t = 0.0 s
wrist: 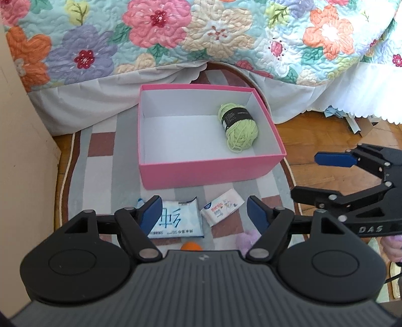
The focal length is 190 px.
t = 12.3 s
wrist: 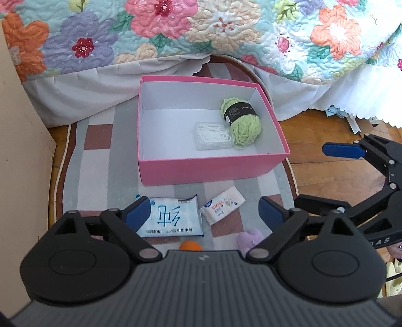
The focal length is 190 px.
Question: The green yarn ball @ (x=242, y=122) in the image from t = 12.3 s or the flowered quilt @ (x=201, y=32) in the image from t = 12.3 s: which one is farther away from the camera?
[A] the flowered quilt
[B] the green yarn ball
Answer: [B] the green yarn ball

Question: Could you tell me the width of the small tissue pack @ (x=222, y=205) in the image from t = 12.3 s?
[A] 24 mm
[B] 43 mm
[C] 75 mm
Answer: [B] 43 mm

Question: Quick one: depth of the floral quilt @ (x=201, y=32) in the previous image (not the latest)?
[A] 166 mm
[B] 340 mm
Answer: [B] 340 mm

